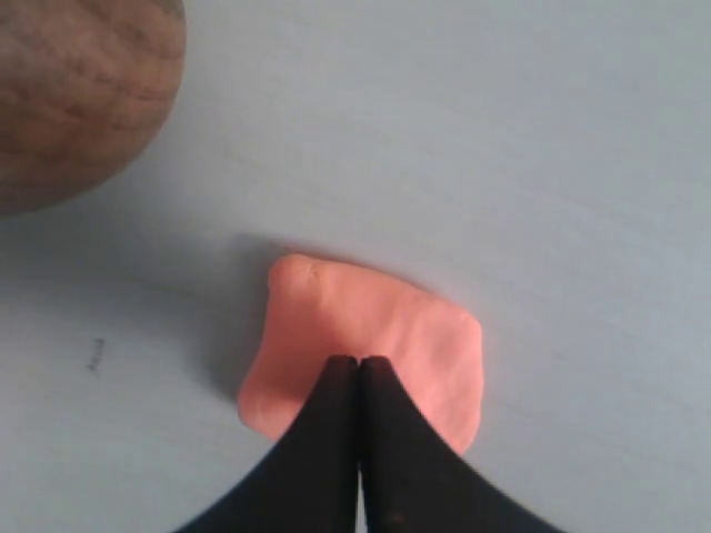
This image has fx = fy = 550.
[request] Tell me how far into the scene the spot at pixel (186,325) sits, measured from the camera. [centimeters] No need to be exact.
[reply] approx. 15 centimeters
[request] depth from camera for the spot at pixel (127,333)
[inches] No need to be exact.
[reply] approx. 6 inches
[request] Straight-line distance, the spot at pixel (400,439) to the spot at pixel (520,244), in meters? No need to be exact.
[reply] approx. 0.07 meters
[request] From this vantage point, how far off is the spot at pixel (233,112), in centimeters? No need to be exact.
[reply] approx. 13 centimeters
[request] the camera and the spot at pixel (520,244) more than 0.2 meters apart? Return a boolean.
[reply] false
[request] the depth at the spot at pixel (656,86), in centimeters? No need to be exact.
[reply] approx. 12 centimeters
